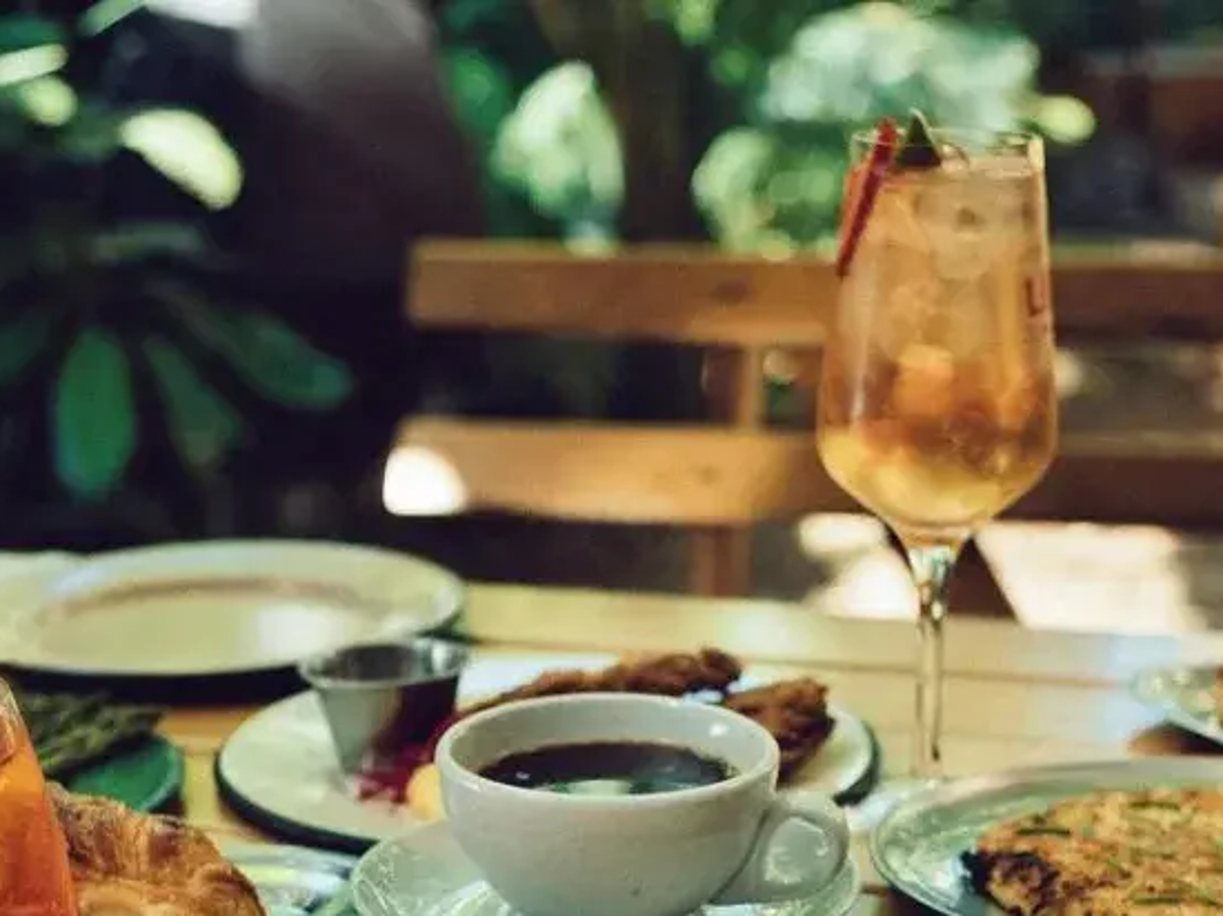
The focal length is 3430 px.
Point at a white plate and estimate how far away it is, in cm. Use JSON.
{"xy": [339, 819], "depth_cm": 114.9}
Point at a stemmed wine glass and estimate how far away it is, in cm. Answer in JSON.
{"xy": [939, 359], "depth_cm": 116.5}
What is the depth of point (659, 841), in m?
0.98
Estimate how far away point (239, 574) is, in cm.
146.1
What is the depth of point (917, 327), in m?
1.16
